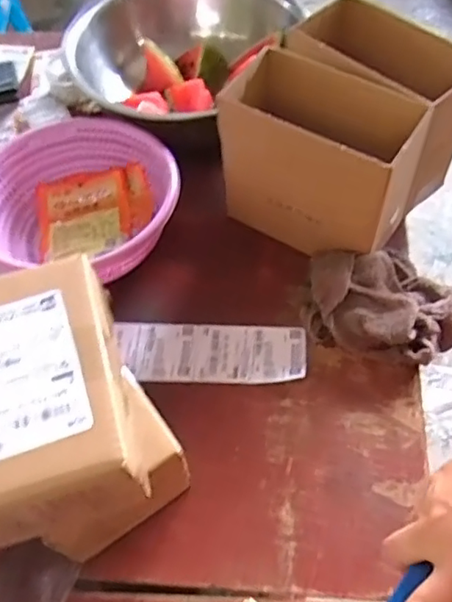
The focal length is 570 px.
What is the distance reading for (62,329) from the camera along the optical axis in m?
0.451

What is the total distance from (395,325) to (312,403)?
0.127 metres

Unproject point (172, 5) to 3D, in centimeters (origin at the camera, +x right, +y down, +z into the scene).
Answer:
(-8.3, -46.0, 91.7)

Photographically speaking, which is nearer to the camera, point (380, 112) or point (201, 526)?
point (201, 526)

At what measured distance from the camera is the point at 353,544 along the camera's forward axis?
1.785 feet

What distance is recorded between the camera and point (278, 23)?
3.076 feet

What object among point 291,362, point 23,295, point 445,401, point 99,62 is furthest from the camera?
point 445,401

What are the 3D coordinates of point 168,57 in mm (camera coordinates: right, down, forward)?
(-89, -381, 917)

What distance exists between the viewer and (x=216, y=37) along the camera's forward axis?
95.2cm

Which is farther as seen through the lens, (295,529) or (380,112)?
(380,112)

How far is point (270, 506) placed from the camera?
57.1 centimetres

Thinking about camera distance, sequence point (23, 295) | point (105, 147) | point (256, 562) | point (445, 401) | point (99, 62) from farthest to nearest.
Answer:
point (445, 401) → point (99, 62) → point (105, 147) → point (256, 562) → point (23, 295)

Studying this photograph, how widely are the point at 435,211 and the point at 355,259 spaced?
105.3 centimetres

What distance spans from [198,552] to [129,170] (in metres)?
0.504

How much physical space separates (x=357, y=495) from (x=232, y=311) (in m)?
0.264

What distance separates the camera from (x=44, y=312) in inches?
18.20

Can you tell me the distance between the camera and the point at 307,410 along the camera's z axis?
0.624m

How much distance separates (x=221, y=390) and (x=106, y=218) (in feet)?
0.958

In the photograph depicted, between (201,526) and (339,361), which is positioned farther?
(339,361)

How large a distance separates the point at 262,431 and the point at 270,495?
2.70 inches

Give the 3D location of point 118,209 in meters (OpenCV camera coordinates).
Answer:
(-0.144, -0.123, 0.781)

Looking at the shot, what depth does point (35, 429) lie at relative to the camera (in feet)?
1.335

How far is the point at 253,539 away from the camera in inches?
21.65
